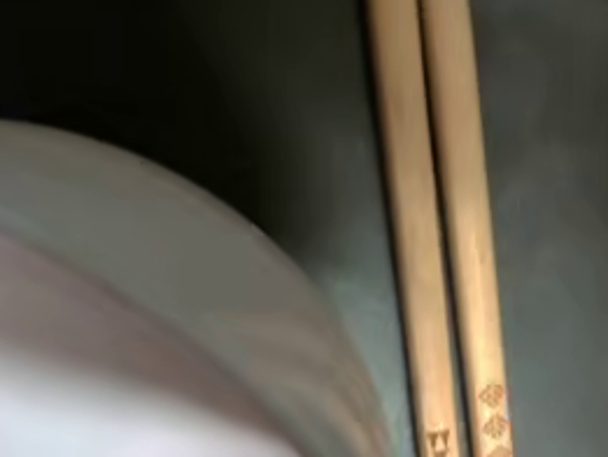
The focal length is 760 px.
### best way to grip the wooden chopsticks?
Gently, closing across both together.

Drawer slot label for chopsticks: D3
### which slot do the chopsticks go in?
The chopsticks go in slot D3.

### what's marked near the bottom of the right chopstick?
It has small brown flower- or leaf-like motifs stacked in a column.

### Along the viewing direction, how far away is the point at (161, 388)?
The point at (161, 388) is at a depth of 123 mm.

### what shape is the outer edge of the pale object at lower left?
It's a smooth curve, like part of a circle.

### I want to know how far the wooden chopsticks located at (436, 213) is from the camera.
The camera depth at the wooden chopsticks located at (436, 213) is 124 mm.

